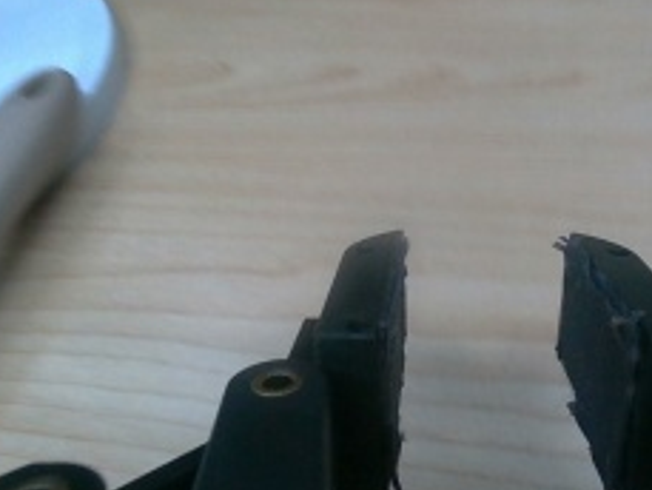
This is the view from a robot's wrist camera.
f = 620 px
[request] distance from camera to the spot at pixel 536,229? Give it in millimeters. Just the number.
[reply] 181
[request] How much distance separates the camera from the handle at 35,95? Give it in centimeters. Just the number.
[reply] 21.4
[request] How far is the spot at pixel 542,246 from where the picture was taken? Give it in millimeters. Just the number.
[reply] 177
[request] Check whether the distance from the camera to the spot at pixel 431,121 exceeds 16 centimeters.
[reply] Yes
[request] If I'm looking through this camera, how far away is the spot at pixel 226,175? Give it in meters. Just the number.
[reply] 0.216
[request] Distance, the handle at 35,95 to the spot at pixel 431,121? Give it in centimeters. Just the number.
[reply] 12.9
